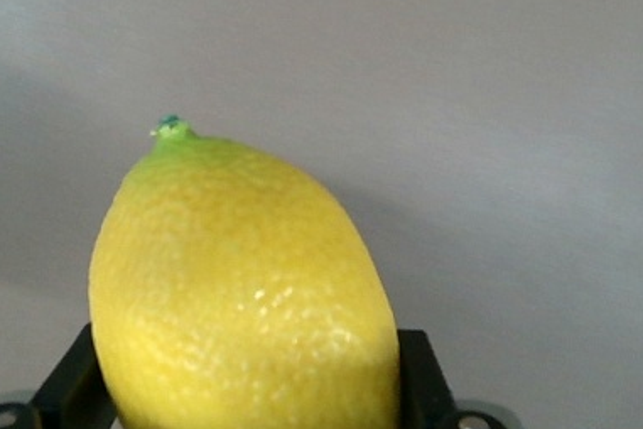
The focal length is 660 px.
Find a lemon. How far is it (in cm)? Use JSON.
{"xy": [245, 330], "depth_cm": 11.7}
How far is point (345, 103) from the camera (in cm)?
27.5
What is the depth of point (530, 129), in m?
0.292
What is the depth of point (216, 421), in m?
0.115
